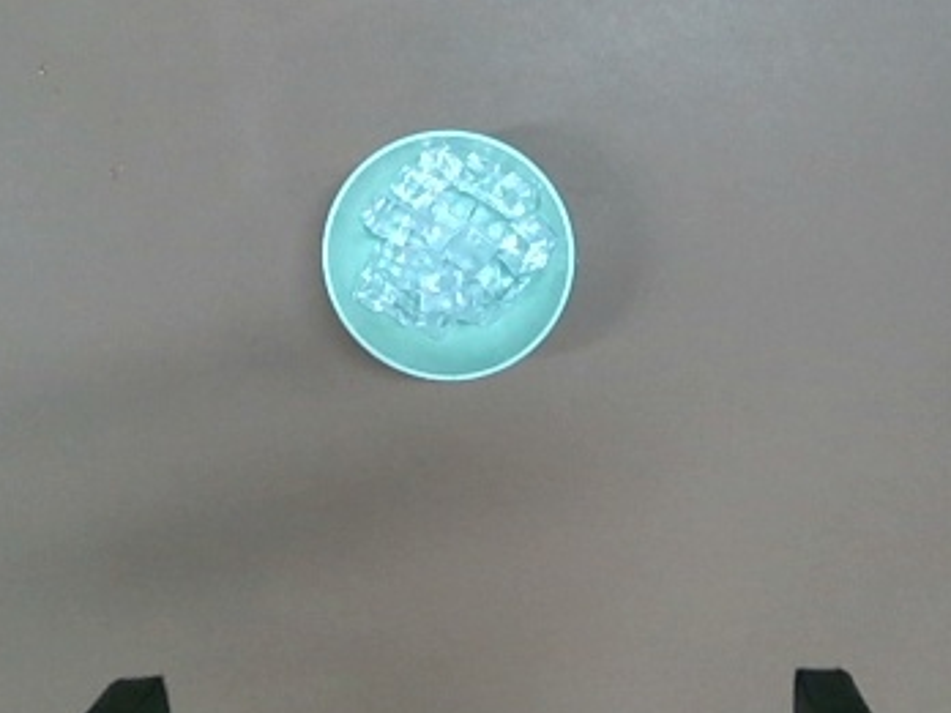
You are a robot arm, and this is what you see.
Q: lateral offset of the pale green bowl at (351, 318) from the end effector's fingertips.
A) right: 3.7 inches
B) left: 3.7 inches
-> B) left: 3.7 inches
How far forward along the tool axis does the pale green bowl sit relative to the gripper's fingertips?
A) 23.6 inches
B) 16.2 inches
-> B) 16.2 inches
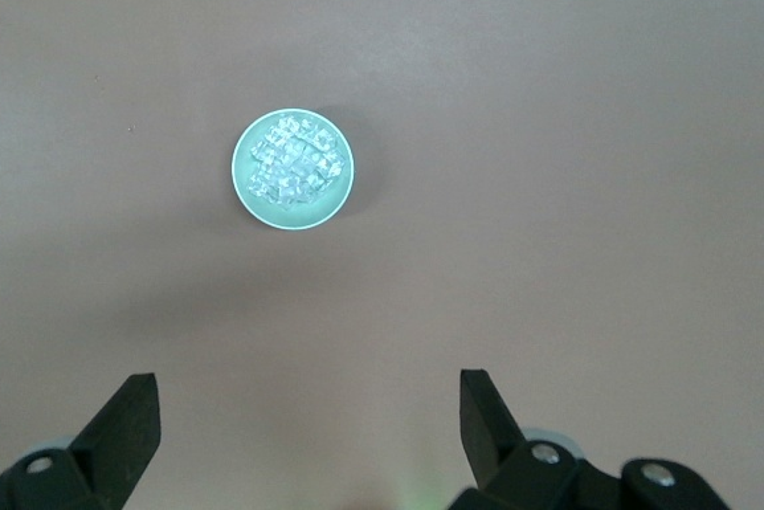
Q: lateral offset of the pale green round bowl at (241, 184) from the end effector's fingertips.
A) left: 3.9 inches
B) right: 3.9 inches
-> A) left: 3.9 inches
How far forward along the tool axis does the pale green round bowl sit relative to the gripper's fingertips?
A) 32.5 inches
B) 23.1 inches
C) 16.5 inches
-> C) 16.5 inches
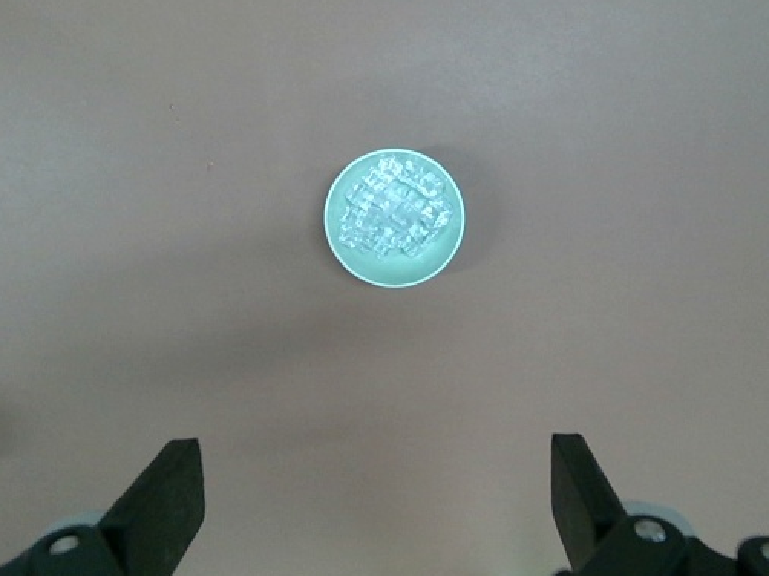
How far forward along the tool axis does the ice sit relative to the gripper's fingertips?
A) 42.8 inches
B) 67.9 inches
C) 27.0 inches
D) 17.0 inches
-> D) 17.0 inches
